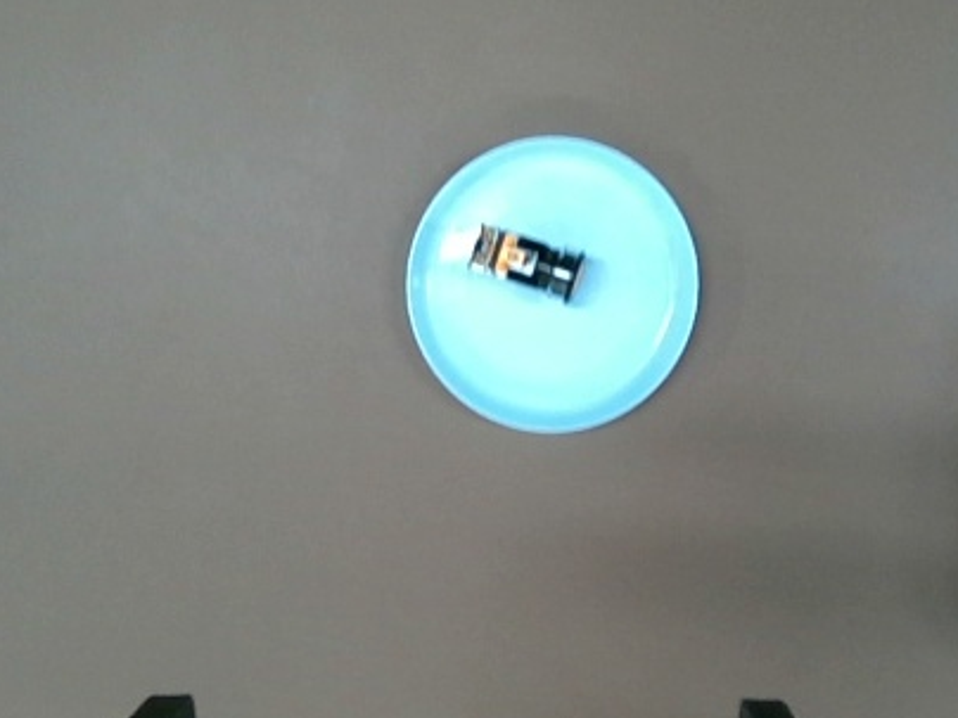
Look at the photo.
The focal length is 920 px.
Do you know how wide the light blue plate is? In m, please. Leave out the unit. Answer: 0.187
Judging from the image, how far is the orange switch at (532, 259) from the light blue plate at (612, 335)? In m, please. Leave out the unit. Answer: 0.078
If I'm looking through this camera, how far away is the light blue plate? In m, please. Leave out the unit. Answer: 0.599
